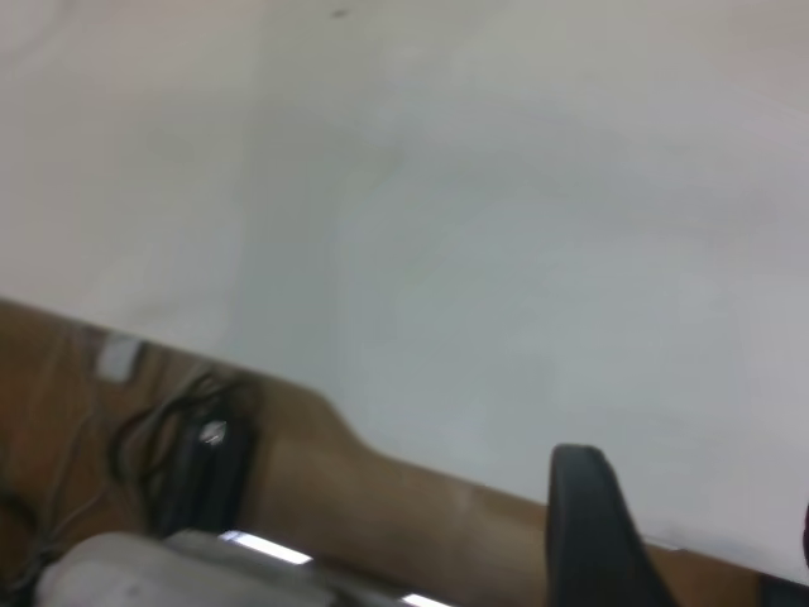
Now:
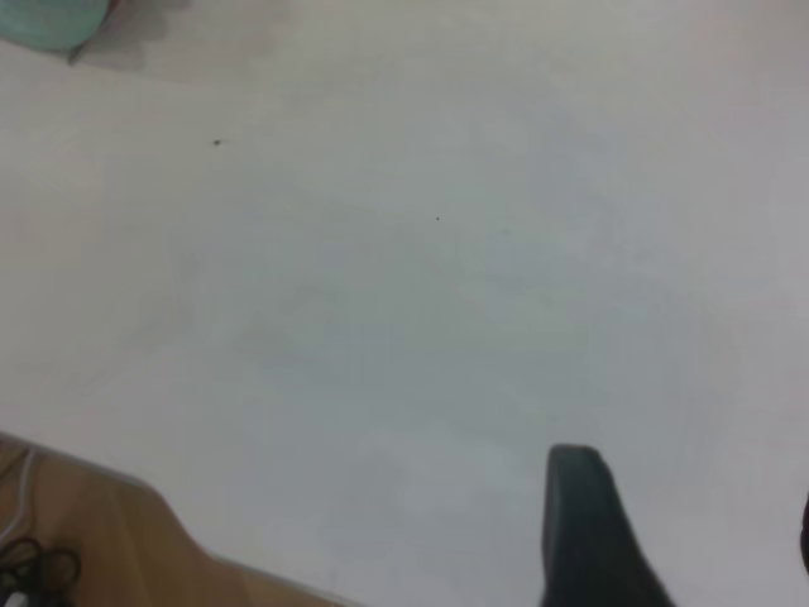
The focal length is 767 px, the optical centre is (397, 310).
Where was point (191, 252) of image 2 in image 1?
[319, 146]
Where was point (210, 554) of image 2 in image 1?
[381, 452]
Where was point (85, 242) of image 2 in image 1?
[215, 147]
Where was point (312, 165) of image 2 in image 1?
[433, 25]
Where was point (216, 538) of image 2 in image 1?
[384, 437]
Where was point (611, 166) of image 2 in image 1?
out of view
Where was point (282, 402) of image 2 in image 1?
[430, 300]
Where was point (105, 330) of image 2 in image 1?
[250, 240]
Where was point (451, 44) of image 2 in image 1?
out of view
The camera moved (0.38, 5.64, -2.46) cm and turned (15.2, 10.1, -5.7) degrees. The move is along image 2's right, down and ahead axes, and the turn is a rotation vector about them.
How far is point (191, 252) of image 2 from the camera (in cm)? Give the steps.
Match in image 1: (319, 146)
Lens distortion: small
Corrected for the turn = (319, 146) rotated by (-15.2, -10.1, 5.7) degrees = (188, 336)
Parallax in y = 336 - 252 = 84 px
Pixels from centre = 336 - 310 = 26 px
Depth = (focal length × move down - pixels from centre × move ahead) / parallax = (767 × 5.64 - 26 × (-2.46)) / 84 = (4325.88 - (-63.96)) / 84 = 4389.84 / 84 = 52.3 cm
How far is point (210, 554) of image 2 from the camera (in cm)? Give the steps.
Match in image 1: (381, 452)
Lens distortion: small
Corrected for the turn = (381, 452) rotated by (-15.2, -10.1, 5.7) degrees = (209, 675)
Parallax in y = 675 - 554 = 121 px
Pixels from centre = 675 - 310 = 365 px
Depth = (focal length × move down - pixels from centre × move ahead) / parallax = (767 × 5.64 - 365 × (-2.46)) / 121 = (4325.88 - (-897.9)) / 121 = 5223.78 / 121 = 43.2 cm
